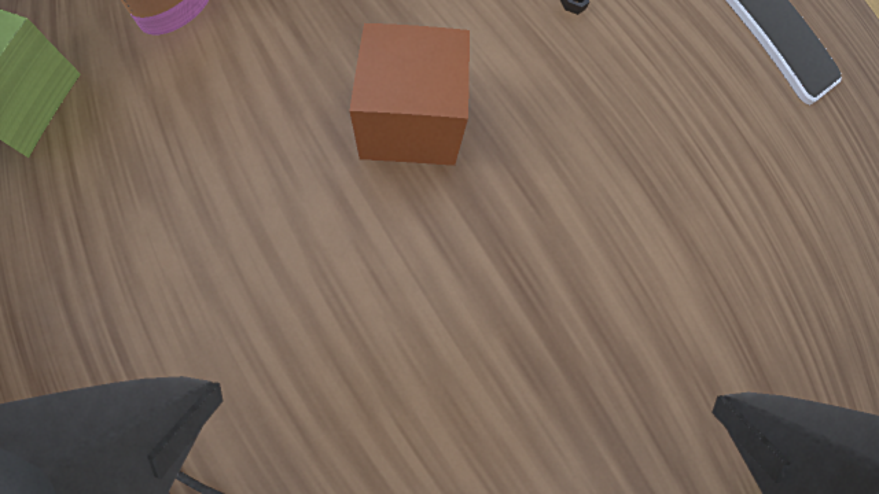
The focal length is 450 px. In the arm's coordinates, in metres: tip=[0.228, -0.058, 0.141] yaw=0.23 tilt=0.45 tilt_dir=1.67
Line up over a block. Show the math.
Block: at (411, 93)
Going straight down, the gripper lands at: (443, 384)
Error right in the picture ≈ -0.017 m
Error up in the picture ≈ 0.092 m
Picture right, in the arm's axes = (cos(yaw), sin(yaw)) = (cos(0.23), sin(0.23)) = (0.974, 0.228)
Picture up, in the arm's axes = (-sin(yaw), cos(yaw)) = (-0.228, 0.974)
Move = error right * picture right + error up * picture up = -0.017 * (0.974, 0.228) + 0.092 * (-0.228, 0.974) = (-0.038, 0.086) m
Goal = tip + move = (0.228, -0.058) + (-0.038, 0.086) = (0.190, 0.028) m
Distance to move = sqrt((-0.038)^2 + 0.086^2) = 0.094 m
Lined up before moving (within 0.02 m)? 0.094 >= 0.02, so no
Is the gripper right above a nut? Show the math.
Nut: at (574, 7)
Going straight down, the gripper lands at: (443, 384)
Error right in the picture ≈ 0.059 m
Error up in the picture ≈ 0.179 m
Picture right, in the arm's axes = (cos(yaw), sin(yaw)) = (cos(0.23), sin(0.23)) = (0.974, 0.228)
Picture up, in the arm's axes = (-sin(yaw), cos(yaw)) = (-0.228, 0.974)
Move = error right * picture right + error up * picture up = 0.059 * (0.974, 0.228) + 0.179 * (-0.228, 0.974) = (0.017, 0.188) m
Goal = tip + move = (0.228, -0.058) + (0.017, 0.188) = (0.245, 0.130) m
Distance to move = sqrt(0.017^2 + 0.188^2) = 0.189 m
Lined up (within 0.02 m)? 0.189 >= 0.02, so no
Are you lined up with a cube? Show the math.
Cube: at (29, 81)
Going straight down, the gripper lands at: (443, 384)
Error right in the picture ≈ -0.210 m
Error up in the picture ≈ 0.114 m
Picture right, in the arm's axes = (cos(yaw), sin(yaw)) = (cos(0.23), sin(0.23)) = (0.974, 0.228)
Picture up, in the arm's axes = (-sin(yaw), cos(yaw)) = (-0.228, 0.974)
Move = error right * picture right + error up * picture up = -0.210 * (0.974, 0.228) + 0.114 * (-0.228, 0.974) = (-0.231, 0.063) m
Goal = tip + move = (0.228, -0.058) + (-0.231, 0.063) = (-0.003, 0.005) m
Distance to move = sqrt((-0.231)^2 + 0.063^2) = 0.239 m
Lined up (within 0.02 m)? 0.239 >= 0.02, so no
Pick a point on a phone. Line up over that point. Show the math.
Phone: at (790, 45)
Going straight down, the gripper lands at: (443, 384)
Error right in the picture ≈ 0.223 m
Error up in the picture ≈ 0.202 m
Picture right, in the arm's axes = (cos(yaw), sin(yaw)) = (cos(0.23), sin(0.23)) = (0.974, 0.228)
Picture up, in the arm's axes = (-sin(yaw), cos(yaw)) = (-0.228, 0.974)
Move = error right * picture right + error up * picture up = 0.223 * (0.974, 0.228) + 0.202 * (-0.228, 0.974) = (0.171, 0.248) m
Goal = tip + move = (0.228, -0.058) + (0.171, 0.248) = (0.399, 0.190) m
Distance to move = sqrt(0.171^2 + 0.248^2) = 0.301 m
Lined up before moving (within 0.02 m)? 0.301 >= 0.02, so no
